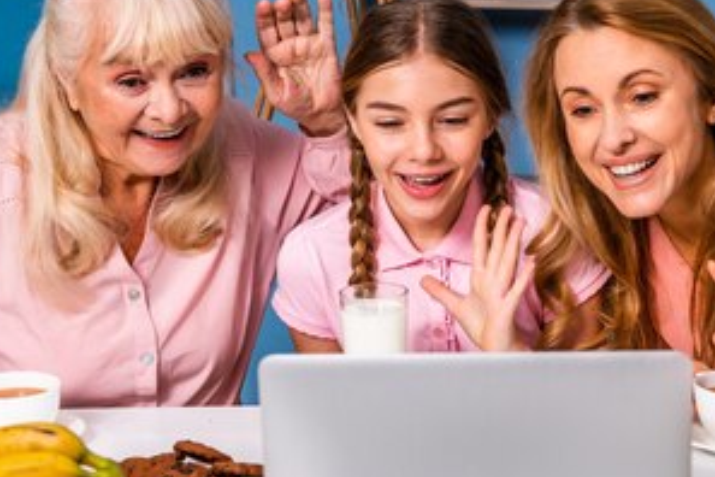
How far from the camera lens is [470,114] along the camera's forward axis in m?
1.96

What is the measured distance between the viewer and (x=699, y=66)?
189 cm

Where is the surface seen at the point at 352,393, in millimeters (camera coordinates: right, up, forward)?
(-3, -110, 1192)

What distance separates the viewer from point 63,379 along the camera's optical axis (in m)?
2.03

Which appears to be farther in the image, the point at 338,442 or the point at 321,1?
the point at 321,1

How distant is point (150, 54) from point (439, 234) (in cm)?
42

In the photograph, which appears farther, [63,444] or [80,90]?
[80,90]

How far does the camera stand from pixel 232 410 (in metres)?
1.79

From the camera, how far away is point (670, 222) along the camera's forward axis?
201cm

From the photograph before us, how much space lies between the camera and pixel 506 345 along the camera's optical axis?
173cm

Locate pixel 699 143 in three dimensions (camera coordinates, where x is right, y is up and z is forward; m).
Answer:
(0.39, 0.11, 1.91)

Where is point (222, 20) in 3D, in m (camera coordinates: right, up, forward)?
(-0.16, 0.26, 2.02)

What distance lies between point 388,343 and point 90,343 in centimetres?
53

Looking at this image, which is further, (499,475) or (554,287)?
(554,287)

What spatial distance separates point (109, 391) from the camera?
2.05m

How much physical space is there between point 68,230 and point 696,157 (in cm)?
74

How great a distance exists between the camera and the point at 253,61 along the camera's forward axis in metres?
2.16

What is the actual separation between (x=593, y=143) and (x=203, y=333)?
55cm

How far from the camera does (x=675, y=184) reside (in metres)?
1.88

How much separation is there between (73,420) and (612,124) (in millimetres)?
669

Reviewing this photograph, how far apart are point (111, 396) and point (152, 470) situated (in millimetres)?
602
